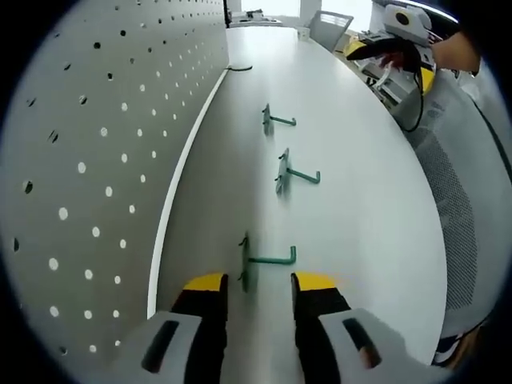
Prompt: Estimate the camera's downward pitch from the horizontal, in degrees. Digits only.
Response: 61

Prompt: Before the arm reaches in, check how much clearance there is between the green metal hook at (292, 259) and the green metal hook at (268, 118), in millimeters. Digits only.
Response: 132

